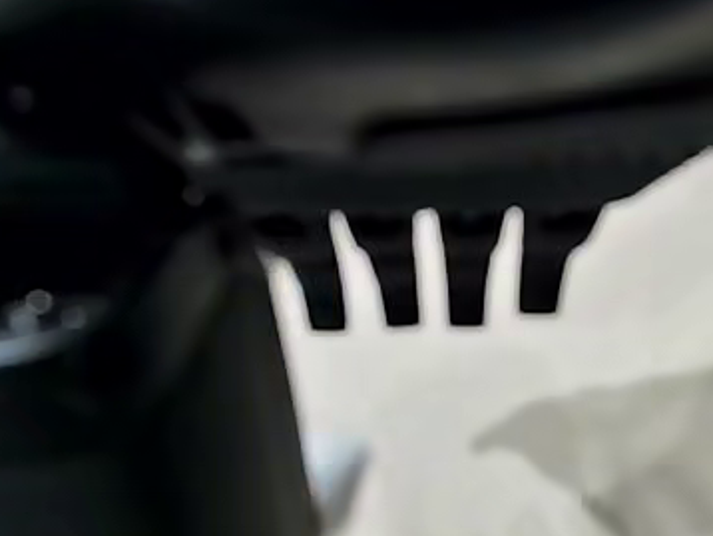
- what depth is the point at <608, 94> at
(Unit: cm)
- Approximately 5.3 centimeters.
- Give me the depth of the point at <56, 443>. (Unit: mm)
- Approximately 61 millimeters.
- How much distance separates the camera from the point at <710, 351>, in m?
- Approximately 0.206 meters.
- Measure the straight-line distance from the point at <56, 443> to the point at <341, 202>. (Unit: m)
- Approximately 0.037 meters.
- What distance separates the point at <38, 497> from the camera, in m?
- Approximately 0.062 meters.
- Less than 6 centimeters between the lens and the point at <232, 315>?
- Nope.
